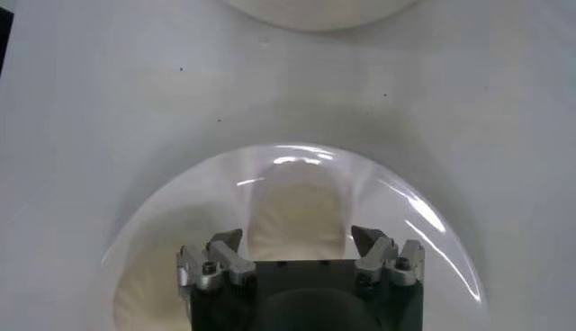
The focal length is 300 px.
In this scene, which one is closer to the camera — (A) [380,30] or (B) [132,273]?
(B) [132,273]

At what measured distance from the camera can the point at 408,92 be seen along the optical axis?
273 mm

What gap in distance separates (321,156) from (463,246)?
0.494ft

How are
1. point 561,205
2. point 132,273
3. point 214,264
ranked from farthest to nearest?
point 561,205 > point 132,273 > point 214,264

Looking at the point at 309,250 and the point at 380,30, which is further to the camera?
the point at 380,30

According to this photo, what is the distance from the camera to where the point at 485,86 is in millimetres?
275

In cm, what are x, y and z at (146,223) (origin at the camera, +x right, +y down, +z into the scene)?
(-11.3, 4.1, 23.2)

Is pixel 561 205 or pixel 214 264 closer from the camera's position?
pixel 214 264

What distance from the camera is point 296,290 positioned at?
0.136m

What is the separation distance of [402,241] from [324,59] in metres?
0.175

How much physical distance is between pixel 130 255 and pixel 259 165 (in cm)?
12.3

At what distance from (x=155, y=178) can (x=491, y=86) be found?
1.051 ft

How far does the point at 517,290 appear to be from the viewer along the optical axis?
25.5 cm

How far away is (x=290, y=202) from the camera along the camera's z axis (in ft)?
0.806

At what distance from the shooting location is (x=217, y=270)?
5.70 inches

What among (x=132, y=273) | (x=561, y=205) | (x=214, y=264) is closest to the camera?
(x=214, y=264)

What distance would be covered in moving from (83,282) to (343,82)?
0.288 m

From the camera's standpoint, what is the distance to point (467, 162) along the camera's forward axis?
26.7cm

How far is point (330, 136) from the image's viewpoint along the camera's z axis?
26.8 centimetres

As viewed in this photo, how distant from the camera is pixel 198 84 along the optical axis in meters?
0.271

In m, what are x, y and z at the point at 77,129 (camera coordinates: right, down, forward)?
(-0.192, -0.038, 0.266)

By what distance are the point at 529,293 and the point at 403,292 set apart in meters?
0.200

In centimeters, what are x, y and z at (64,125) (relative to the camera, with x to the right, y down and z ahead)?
(-20.4, -4.1, 26.6)
